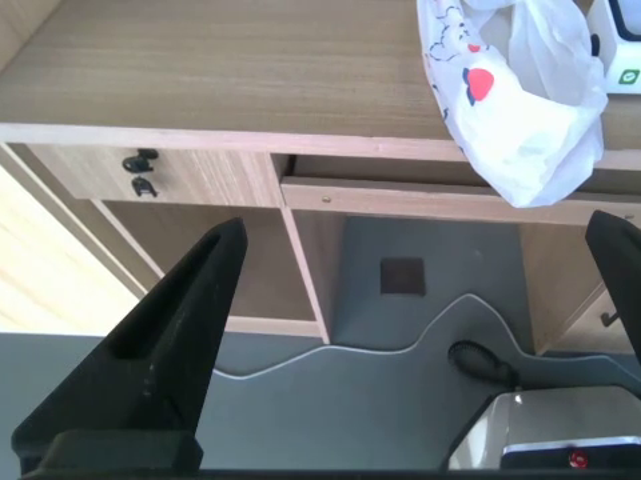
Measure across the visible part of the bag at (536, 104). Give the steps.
Actual span ≈ 15.5 cm
Endpoints: (438, 104), (606, 104)
Span in the image = 606 - 438 = 168 px
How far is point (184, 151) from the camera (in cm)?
49.6
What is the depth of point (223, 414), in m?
0.977
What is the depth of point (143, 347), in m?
0.088
